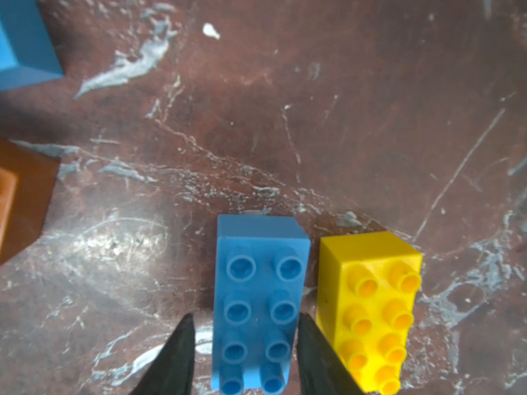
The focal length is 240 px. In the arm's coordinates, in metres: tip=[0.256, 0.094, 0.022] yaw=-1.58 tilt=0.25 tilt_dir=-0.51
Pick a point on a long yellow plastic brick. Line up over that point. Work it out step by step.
Long yellow plastic brick: pixel (369, 304)
Where the gripper would land: (246, 325)
Offset right in the image ≈ 0.047 m
Offset up in the image ≈ 0.011 m
Image right, in the arm's axes = (cos(yaw), sin(yaw)) = (cos(-1.58), sin(-1.58)) = (-0.009, -1.000)
Image up, in the arm's axes = (-sin(yaw), cos(yaw)) = (1.000, -0.009)
Move = offset right × image right + offset up × image up = 0.047 × (-0.009, -1.000) + 0.011 × (1.000, -0.009) = (0.011, -0.047) m
Target = tip + move = (0.256, 0.094) + (0.011, -0.047) = (0.267, 0.047) m
Length of the move = √(0.011² + (-0.047)²) = 0.048 m
Lined up to begin with (within 0.02 m)? 0.048 ≥ 0.02, so no
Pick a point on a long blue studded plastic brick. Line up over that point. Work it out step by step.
Long blue studded plastic brick: pixel (260, 275)
Where the gripper would land: (246, 325)
Offset right in the image ≈ 0.004 m
Offset up in the image ≈ 0.025 m
Image right, in the arm's axes = (cos(yaw), sin(yaw)) = (cos(-1.58), sin(-1.58)) = (-0.009, -1.000)
Image up, in the arm's axes = (-sin(yaw), cos(yaw)) = (1.000, -0.009)
Move = offset right × image right + offset up × image up = 0.004 × (-0.009, -1.000) + 0.025 × (1.000, -0.009) = (0.025, -0.004) m
Target = tip + move = (0.256, 0.094) + (0.025, -0.004) = (0.281, 0.090) m
Length of the move = √(0.025² + (-0.004)²) = 0.025 m
Lined up to begin with (within 0.02 m)? 0.025 ≥ 0.02, so no
